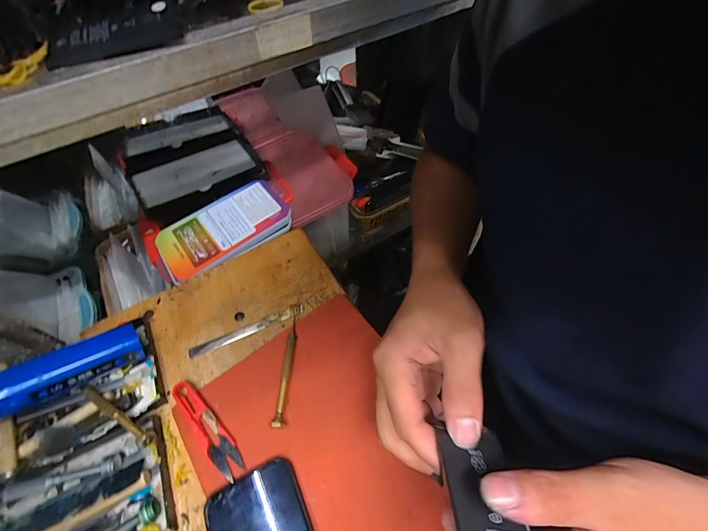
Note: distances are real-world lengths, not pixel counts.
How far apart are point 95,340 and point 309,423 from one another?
22.3cm

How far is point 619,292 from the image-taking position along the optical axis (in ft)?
0.793

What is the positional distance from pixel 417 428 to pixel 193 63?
1.002 ft

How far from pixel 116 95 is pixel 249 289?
220 millimetres

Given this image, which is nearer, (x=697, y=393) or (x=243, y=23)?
(x=697, y=393)

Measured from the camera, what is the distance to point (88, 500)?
0.260 metres

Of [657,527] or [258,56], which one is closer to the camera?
[657,527]

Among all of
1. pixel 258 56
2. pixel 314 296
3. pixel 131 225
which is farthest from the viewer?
pixel 131 225

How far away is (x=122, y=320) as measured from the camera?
1.213 feet

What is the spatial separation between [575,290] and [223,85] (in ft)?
1.108

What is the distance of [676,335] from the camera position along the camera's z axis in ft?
0.686

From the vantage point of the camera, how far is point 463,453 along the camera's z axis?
197mm

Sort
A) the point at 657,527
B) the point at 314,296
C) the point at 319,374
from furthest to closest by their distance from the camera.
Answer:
the point at 314,296
the point at 319,374
the point at 657,527

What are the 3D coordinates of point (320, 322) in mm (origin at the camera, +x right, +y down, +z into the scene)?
(-37, 62, 352)

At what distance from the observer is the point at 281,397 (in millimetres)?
303

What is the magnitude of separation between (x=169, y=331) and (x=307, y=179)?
0.995 feet

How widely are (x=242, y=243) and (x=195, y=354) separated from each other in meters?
0.158

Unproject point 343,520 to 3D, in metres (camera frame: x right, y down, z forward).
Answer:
(-0.009, 0.201, 0.257)

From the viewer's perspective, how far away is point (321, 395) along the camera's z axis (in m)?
0.311

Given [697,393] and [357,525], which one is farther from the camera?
[357,525]

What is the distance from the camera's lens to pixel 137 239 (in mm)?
548

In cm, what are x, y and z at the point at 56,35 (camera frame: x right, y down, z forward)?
(-21.7, -16.7, 23.5)

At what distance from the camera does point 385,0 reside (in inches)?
11.35
